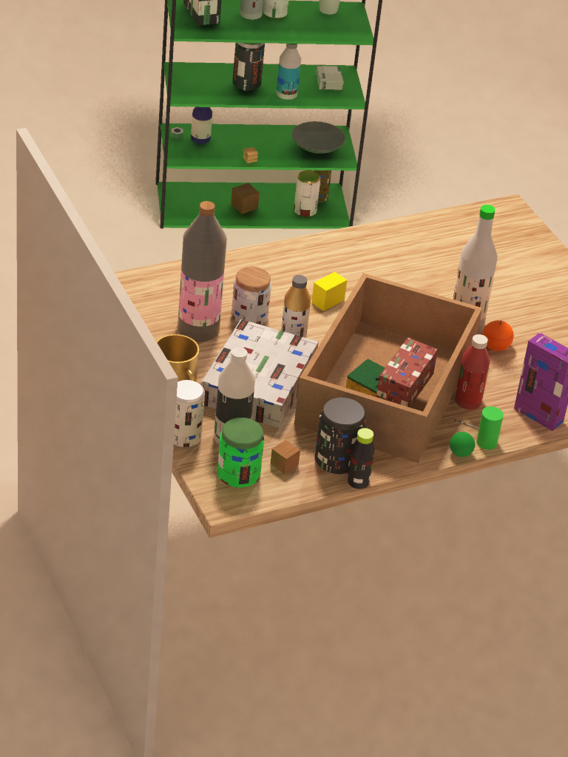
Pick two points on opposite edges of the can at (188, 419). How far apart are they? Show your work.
Physical size ≈ 13.1 cm
Edge pixels: (187, 447), (191, 381)
Size in pixels = √((191 − 187)² + (447 − 381)²) = 66 px
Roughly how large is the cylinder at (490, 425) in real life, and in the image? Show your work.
Physical size ≈ 8.7 cm
Edge pixels: (485, 449), (494, 407)
Size in pixels = √((494 − 485)² + (449 − 407)²) = 43 px
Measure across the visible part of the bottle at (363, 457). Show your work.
Physical size ≈ 4.0 cm
Edge pixels: (350, 456), (372, 459)
Size in pixels = √((372 − 350)² + (459 − 456)²) = 22 px
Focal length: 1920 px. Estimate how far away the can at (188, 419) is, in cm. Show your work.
Depth = focal length × physical size ÷ size in pixels = 1920 × 13.1 ÷ 66 = 381.1 cm
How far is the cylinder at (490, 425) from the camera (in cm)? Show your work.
Depth = focal length × physical size ÷ size in pixels = 1920 × 8.7 ÷ 43 = 388.5 cm
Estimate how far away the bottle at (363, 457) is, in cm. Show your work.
Depth = focal length × physical size ÷ size in pixels = 1920 × 4.0 ÷ 22 = 349.1 cm
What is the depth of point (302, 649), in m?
4.219
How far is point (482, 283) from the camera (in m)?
3.975
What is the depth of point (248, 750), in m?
3.989
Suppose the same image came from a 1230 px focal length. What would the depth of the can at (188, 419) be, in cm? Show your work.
Depth = focal length × physical size ÷ size in pixels = 1230 × 13.1 ÷ 66 = 244.1 cm
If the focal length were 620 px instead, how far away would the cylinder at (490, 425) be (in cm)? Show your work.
Depth = focal length × physical size ÷ size in pixels = 620 × 8.7 ÷ 43 = 125.4 cm
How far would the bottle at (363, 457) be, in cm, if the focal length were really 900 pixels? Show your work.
Depth = focal length × physical size ÷ size in pixels = 900 × 4.0 ÷ 22 = 163.6 cm
